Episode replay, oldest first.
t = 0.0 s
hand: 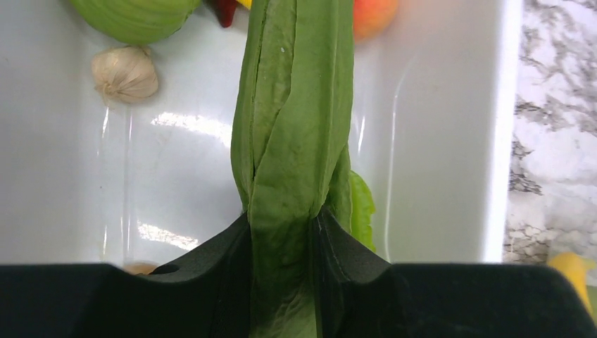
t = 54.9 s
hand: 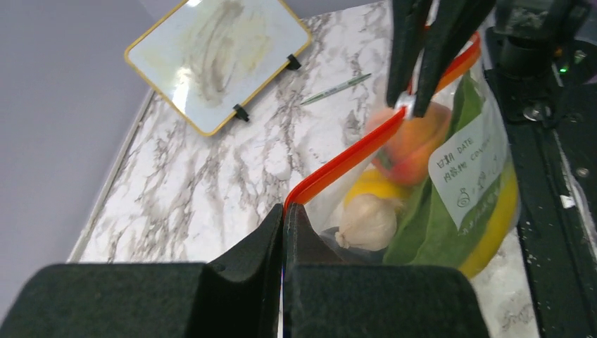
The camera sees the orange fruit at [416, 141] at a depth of 19.1 centimetres.
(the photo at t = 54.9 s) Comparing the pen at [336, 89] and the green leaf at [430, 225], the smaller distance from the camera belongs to the green leaf.
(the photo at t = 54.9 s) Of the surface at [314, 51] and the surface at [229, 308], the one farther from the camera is the surface at [314, 51].
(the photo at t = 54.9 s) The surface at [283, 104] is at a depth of 58.7 centimetres.
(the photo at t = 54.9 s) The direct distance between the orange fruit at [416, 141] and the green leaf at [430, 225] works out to 5.9 centimetres.
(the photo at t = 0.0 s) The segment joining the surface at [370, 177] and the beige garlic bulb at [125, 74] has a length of 23.0 centimetres.
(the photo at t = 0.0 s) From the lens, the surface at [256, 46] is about 11.4 centimetres away.
